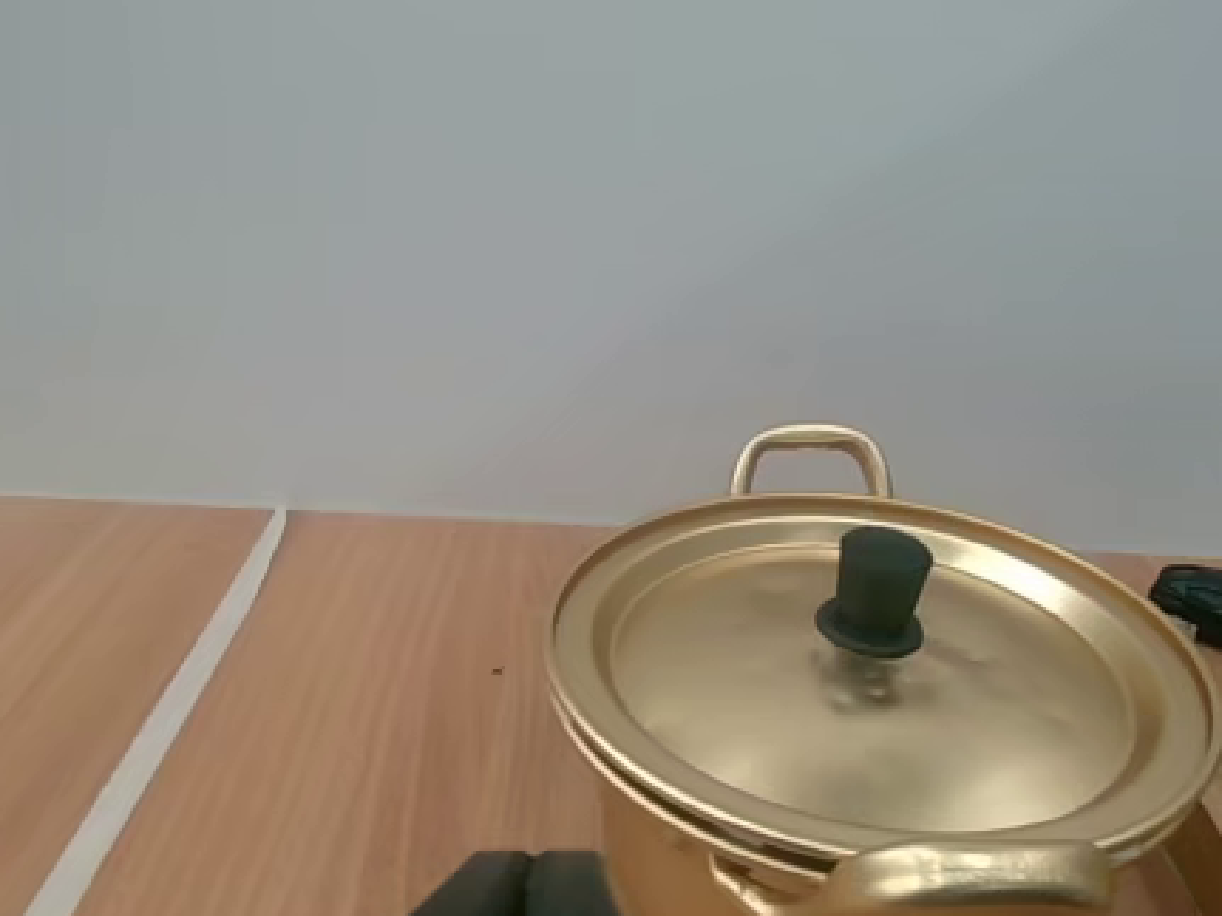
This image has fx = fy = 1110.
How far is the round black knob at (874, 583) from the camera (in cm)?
27.5
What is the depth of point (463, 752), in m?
0.358
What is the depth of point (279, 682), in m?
0.387
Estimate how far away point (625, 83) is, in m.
0.405
